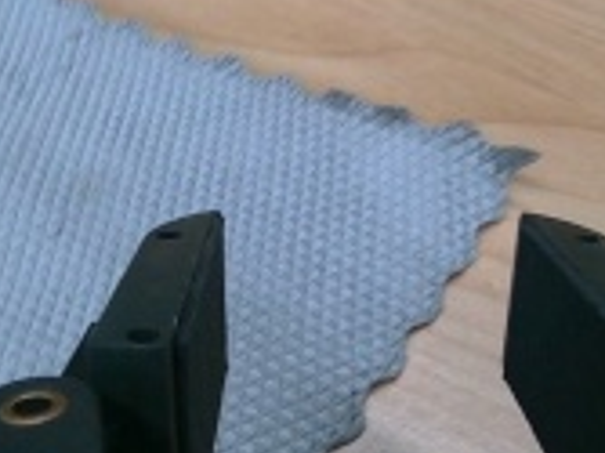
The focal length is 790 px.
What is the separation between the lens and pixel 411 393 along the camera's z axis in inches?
5.11

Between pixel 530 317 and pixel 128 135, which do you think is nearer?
pixel 530 317

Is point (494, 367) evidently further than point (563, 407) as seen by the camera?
Yes

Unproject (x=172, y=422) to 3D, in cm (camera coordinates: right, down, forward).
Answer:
(-1.2, 1.8, 7.3)

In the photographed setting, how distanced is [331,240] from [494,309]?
0.106 feet

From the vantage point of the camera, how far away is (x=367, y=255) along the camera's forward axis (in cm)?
14.6

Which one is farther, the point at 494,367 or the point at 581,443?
the point at 494,367

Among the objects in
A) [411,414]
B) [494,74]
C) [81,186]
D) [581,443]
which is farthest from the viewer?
[494,74]

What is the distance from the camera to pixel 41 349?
13.6 cm

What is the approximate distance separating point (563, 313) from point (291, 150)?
86 mm

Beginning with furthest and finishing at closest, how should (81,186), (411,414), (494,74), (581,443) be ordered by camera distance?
(494,74) > (81,186) > (411,414) > (581,443)

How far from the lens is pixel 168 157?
16.3 centimetres

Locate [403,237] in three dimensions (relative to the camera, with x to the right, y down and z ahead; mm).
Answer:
(19, 2, 149)

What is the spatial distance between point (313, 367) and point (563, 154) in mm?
72

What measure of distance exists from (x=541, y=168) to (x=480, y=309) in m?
0.038

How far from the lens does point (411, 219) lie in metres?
0.151

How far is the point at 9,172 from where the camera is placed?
16.1 cm

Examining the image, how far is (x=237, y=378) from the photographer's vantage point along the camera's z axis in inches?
5.17

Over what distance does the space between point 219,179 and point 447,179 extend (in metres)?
0.045

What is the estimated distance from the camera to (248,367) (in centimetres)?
13.3

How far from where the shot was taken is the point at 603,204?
155mm

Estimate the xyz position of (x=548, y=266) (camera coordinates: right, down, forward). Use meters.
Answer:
(0.028, 0.005, 0.090)

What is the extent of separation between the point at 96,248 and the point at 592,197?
0.097 m
